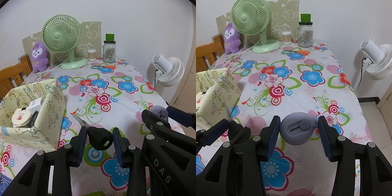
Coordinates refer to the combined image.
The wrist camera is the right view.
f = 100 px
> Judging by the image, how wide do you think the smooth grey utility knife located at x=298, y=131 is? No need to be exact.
38 millimeters
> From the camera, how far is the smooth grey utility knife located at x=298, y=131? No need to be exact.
110 millimeters
